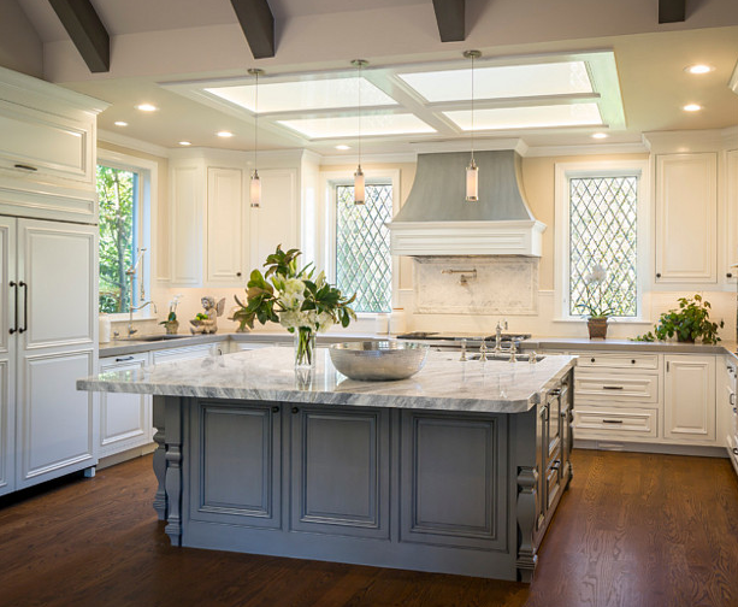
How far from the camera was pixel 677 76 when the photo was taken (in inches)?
177

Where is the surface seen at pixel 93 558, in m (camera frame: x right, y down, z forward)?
(-1.30, 1.20, 3.61)

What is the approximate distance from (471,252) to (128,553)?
3779 mm

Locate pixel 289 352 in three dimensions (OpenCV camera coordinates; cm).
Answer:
(-50, 31, 477)

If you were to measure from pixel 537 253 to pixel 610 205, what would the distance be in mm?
827

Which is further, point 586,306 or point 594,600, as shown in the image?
point 586,306

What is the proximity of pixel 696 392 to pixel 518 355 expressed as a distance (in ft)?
6.42

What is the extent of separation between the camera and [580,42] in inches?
156

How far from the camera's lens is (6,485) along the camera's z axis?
4.41 meters

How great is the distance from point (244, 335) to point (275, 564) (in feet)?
11.3

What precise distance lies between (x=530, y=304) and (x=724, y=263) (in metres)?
1.62

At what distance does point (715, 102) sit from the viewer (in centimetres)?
511

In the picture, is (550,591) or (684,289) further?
(684,289)

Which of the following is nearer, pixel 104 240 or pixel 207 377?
pixel 207 377

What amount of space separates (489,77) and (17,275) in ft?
10.1

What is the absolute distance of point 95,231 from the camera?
5117mm

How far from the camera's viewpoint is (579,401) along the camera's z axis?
6.05 m

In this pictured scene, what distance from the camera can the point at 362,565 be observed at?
347 centimetres

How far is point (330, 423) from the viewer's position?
3520 mm

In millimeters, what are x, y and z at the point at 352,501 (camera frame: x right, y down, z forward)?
(-77, 907, 3489)

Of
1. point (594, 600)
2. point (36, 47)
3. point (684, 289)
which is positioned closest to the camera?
point (594, 600)

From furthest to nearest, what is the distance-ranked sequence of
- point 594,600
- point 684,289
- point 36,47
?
1. point 684,289
2. point 36,47
3. point 594,600

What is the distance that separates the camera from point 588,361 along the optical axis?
19.8ft
